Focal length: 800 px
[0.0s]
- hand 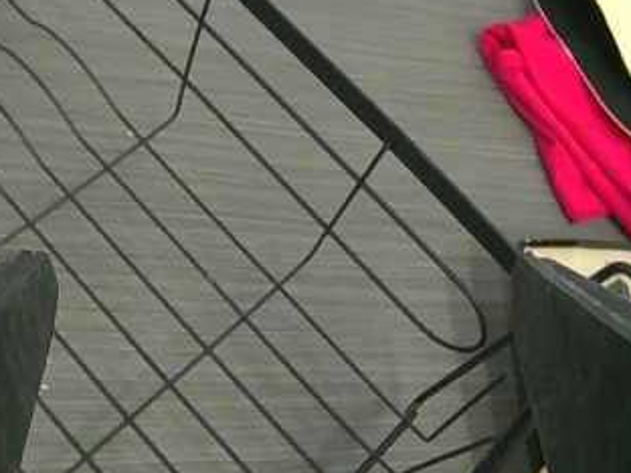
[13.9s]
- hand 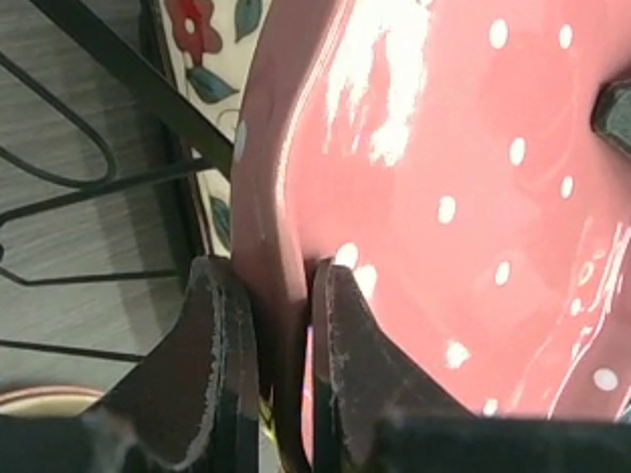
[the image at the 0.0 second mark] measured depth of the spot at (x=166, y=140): 19.4 inches
